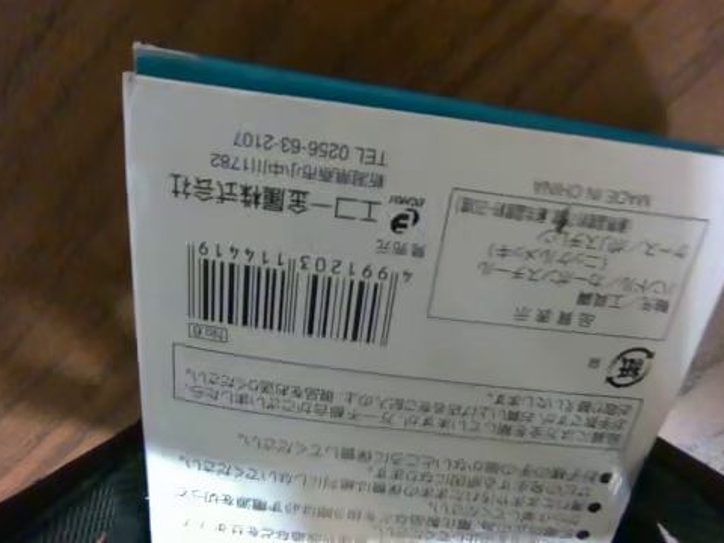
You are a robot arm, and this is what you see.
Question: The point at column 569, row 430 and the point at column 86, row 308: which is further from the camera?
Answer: The point at column 86, row 308

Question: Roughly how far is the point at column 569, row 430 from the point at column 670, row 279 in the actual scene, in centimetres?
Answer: Approx. 2.4 cm

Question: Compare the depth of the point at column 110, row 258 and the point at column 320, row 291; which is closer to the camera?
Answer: The point at column 320, row 291

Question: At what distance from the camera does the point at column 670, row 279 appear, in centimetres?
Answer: Approx. 5.9 cm

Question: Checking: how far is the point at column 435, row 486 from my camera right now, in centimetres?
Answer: Approx. 7.1 cm

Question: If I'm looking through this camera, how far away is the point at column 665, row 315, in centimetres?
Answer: Approx. 6.1 cm

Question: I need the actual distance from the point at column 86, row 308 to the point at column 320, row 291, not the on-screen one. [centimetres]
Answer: Approx. 5.3 cm

